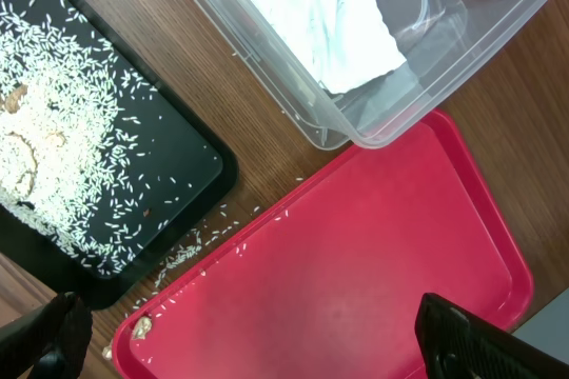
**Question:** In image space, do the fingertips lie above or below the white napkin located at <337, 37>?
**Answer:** In the photo, the fingertips are below the white napkin located at <337, 37>.

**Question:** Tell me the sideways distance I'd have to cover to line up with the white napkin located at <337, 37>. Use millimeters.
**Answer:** About 73 mm to the right, I think.

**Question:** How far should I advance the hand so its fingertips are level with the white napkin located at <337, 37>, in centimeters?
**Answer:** The white napkin located at <337, 37> is 25.4 cm ahead.

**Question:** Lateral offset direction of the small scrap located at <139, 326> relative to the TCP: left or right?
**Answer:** left

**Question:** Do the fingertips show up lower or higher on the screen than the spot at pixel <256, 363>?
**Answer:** In the shot, the fingertips appear higher than the spot at pixel <256, 363>.

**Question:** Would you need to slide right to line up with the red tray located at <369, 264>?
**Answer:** Yes

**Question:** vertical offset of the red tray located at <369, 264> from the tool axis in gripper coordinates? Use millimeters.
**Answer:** The TCP, moving up or down in the gripper frame to center on the red tray located at <369, 264>, needs to go 164 mm down.

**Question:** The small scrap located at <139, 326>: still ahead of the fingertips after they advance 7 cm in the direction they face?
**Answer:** Yes

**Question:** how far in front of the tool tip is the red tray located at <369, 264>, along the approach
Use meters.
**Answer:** Approximately 0.227 m.

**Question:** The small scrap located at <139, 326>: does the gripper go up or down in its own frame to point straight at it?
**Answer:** In the gripper frame, the vertical direction toward the small scrap located at <139, 326> is down.

